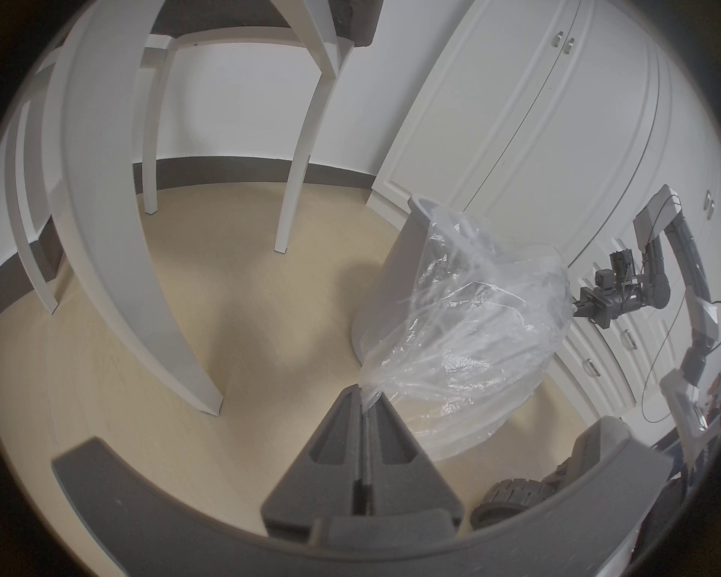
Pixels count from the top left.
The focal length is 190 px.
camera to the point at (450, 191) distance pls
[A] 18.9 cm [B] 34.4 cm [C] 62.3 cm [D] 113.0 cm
C
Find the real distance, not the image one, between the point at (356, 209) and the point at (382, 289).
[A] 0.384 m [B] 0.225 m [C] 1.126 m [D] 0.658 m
D
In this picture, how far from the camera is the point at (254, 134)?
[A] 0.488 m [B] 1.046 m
A
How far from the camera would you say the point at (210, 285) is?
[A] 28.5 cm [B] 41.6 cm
A
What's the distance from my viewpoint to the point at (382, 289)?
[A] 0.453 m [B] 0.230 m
B
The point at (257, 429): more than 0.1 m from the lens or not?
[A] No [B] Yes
B
